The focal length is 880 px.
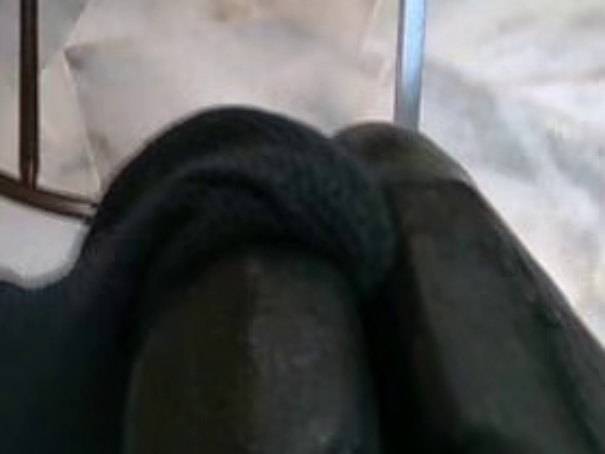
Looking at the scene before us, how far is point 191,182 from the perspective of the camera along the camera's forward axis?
6.8 centimetres

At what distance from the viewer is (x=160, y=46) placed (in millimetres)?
937

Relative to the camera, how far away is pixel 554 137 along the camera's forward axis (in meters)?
0.938

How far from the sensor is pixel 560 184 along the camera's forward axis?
0.910m

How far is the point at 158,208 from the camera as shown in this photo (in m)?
0.068

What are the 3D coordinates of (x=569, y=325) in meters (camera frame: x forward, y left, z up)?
(0.070, -0.020, -0.007)

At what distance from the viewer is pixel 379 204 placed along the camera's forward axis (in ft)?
0.231

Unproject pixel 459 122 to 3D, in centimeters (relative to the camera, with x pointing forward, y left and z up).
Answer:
(93.2, -16.0, 10.9)

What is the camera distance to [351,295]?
66 mm

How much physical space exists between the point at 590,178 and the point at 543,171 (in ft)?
0.155

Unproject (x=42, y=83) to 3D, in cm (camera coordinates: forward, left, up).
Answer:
(89.3, 27.4, 15.1)

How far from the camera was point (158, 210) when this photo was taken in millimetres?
68

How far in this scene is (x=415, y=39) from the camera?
30.77 inches
